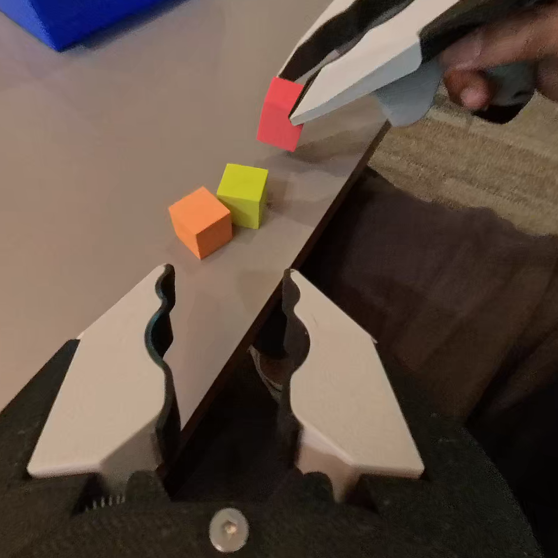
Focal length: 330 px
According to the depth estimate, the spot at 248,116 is 26.6 cm from the camera.
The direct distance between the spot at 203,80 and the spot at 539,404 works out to 31.7 cm.
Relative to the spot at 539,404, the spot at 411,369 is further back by 3.6 cm.
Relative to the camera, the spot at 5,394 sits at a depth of 14.8 cm.
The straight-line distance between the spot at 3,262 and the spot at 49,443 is 18.4 cm.
